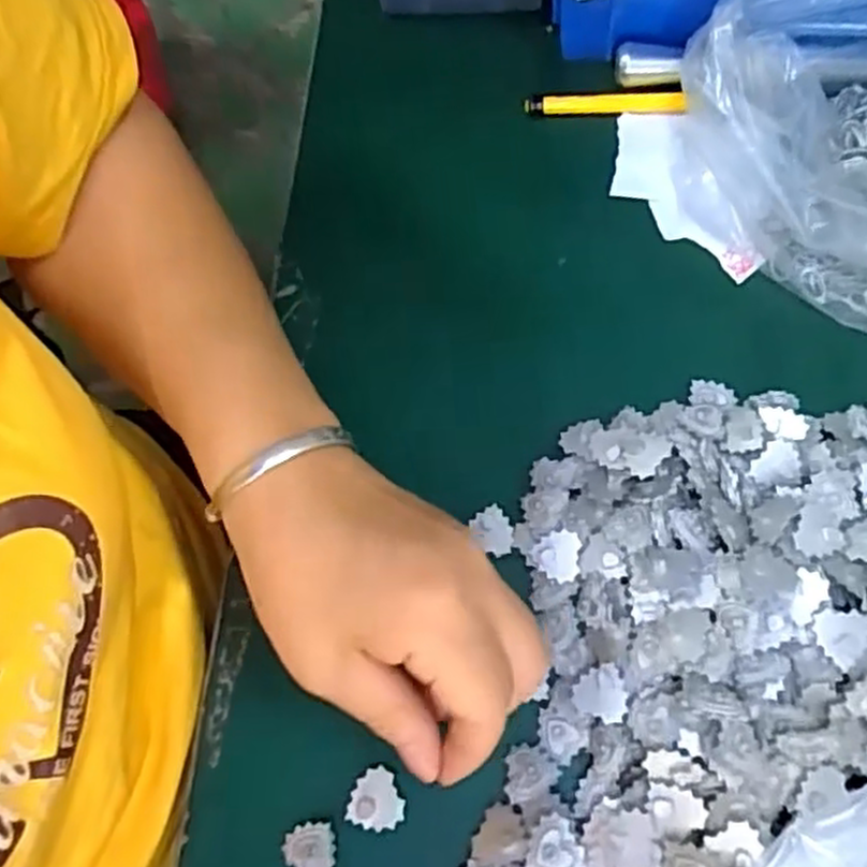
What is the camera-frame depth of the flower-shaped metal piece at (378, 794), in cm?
29.1
